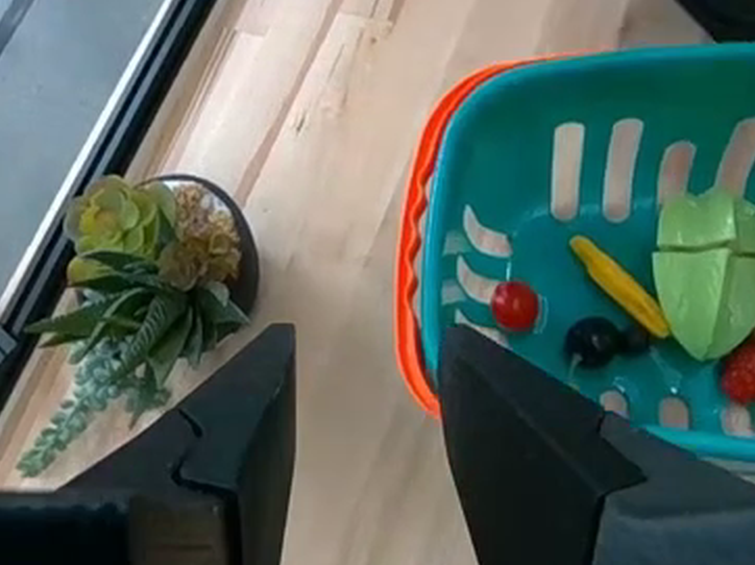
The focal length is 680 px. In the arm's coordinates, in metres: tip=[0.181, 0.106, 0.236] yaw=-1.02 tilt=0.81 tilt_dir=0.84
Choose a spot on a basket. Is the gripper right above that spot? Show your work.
Basket: at (468, 174)
Spot straight below the gripper: (491, 482)
Offset right in the picture ≈ 0.007 m (as if seen from straight overhead; perspective puts the point's pixel left of the landing spot)
Offset up in the picture ≈ 0.135 m
Picture right, in the arm's axes = (cos(yaw), sin(yaw)) = (cos(-1.02), sin(-1.02)) = (0.523, -0.852)
Picture up, in the arm's axes = (-sin(yaw), cos(yaw)) = (0.852, 0.523)
Move = offset right * picture right + offset up * picture up = 0.007 * (0.523, -0.852) + 0.135 * (0.852, 0.523) = (0.119, 0.065) m
New position = tip + move = (0.181, 0.106) + (0.119, 0.065) = (0.300, 0.171) m
Length of the move = sqrt(0.119^2 + 0.065^2) = 0.136 m
Lined up (within 0.02 m)? 0.136 >= 0.02, so no
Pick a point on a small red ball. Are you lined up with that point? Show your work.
Small red ball: at (516, 303)
Spot straight below the gripper: (491, 482)
Offset right in the picture ≈ 0.022 m
Offset up in the picture ≈ 0.083 m
Picture right, in the arm's axes = (cos(yaw), sin(yaw)) = (cos(-1.02), sin(-1.02)) = (0.523, -0.852)
Picture up, in the arm's axes = (-sin(yaw), cos(yaw)) = (0.852, 0.523)
Move = offset right * picture right + offset up * picture up = 0.022 * (0.523, -0.852) + 0.083 * (0.852, 0.523) = (0.082, 0.025) m
New position = tip + move = (0.181, 0.106) + (0.082, 0.025) = (0.263, 0.131) m
Length of the move = sqrt(0.082^2 + 0.025^2) = 0.086 m
Lined up (within 0.02 m)? 0.086 >= 0.02, so no
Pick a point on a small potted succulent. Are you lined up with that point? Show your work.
Small potted succulent: at (147, 257)
Spot straight below the gripper: (491, 482)
Offset right in the picture ≈ -0.144 m
Offset up in the picture ≈ 0.098 m
Picture right, in the arm's axes = (cos(yaw), sin(yaw)) = (cos(-1.02), sin(-1.02)) = (0.523, -0.852)
Picture up, in the arm's axes = (-sin(yaw), cos(yaw)) = (0.852, 0.523)
Move = offset right * picture right + offset up * picture up = -0.144 * (0.523, -0.852) + 0.098 * (0.852, 0.523) = (0.008, 0.174) m
New position = tip + move = (0.181, 0.106) + (0.008, 0.174) = (0.189, 0.280) m
Length of the move = sqrt(0.008^2 + 0.174^2) = 0.174 m
Lined up (within 0.02 m)? 0.174 >= 0.02, so no
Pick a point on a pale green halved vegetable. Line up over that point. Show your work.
Pale green halved vegetable: at (714, 267)
Spot straight below the gripper: (491, 482)
Offset right in the picture ≈ 0.108 m
Offset up in the picture ≈ 0.084 m
Picture right, in the arm's axes = (cos(yaw), sin(yaw)) = (cos(-1.02), sin(-1.02)) = (0.523, -0.852)
Picture up, in the arm's axes = (-sin(yaw), cos(yaw)) = (0.852, 0.523)
Move = offset right * picture right + offset up * picture up = 0.108 * (0.523, -0.852) + 0.084 * (0.852, 0.523) = (0.128, -0.048) m
New position = tip + move = (0.181, 0.106) + (0.128, -0.048) = (0.309, 0.058) m
Length of the move = sqrt(0.128^2 + (-0.048)^2) = 0.137 m
Lined up already (within 0.02 m)? 0.137 >= 0.02, so no
